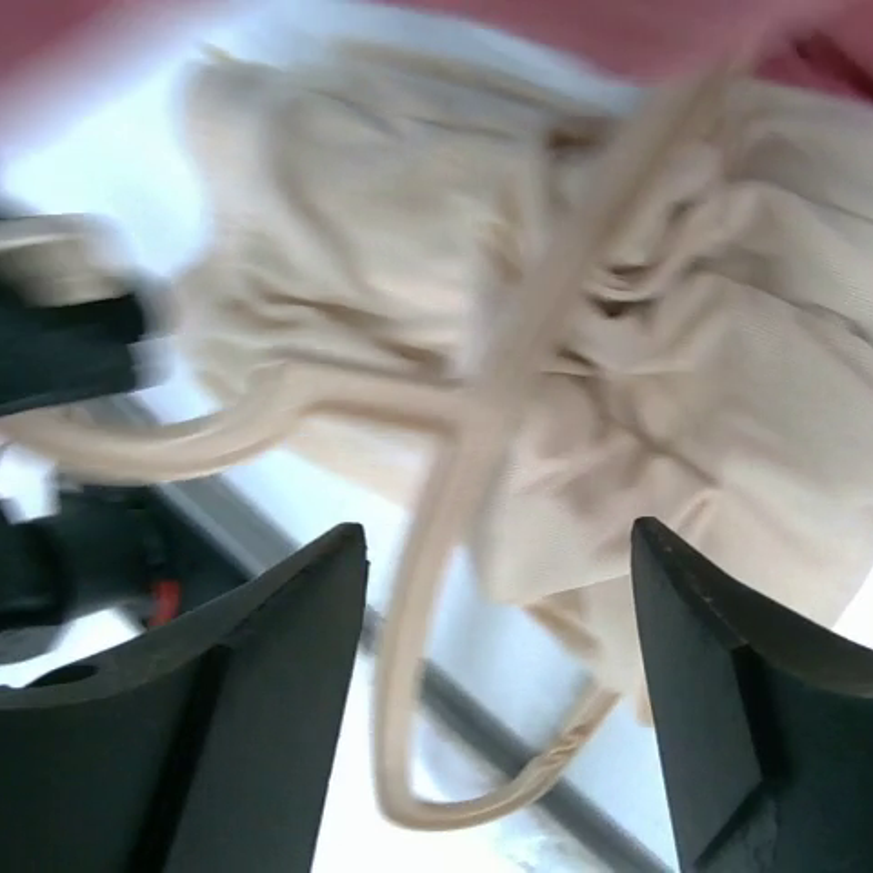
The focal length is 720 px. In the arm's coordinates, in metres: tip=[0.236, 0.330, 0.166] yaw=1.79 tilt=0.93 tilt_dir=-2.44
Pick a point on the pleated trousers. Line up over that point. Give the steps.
Pleated trousers: at (757, 362)
Going straight down, the gripper lands at: (660, 480)
Error right in the picture ~ 0.026 m
Error up in the picture ~ 0.036 m
Picture right, in the arm's axes = (cos(yaw), sin(yaw)) = (cos(1.79), sin(1.79)) = (-0.217, 0.976)
Picture up, in the arm's axes = (-sin(yaw), cos(yaw)) = (-0.976, -0.217)
Move = error right * picture right + error up * picture up = 0.026 * (-0.217, 0.976) + 0.036 * (-0.976, -0.217) = (-0.041, 0.018) m
New position = tip + move = (0.236, 0.330) + (-0.041, 0.018) = (0.195, 0.348) m
Length of the move = sqrt((-0.041)**2 + 0.018**2) = 0.045 m
Lined up to begin with (within 0.02 m)? 0.045 >= 0.02, so no
